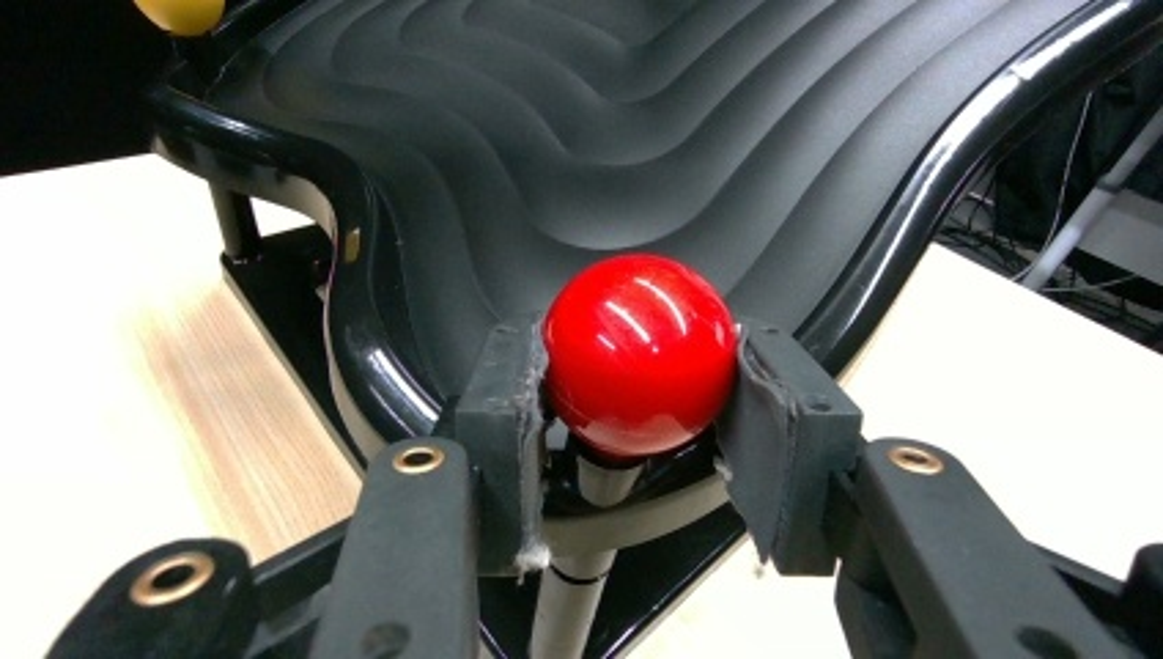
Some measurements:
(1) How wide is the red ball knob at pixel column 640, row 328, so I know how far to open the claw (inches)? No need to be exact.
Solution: Maybe 1in.
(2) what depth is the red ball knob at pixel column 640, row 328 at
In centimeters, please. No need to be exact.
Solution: The depth is 8cm.
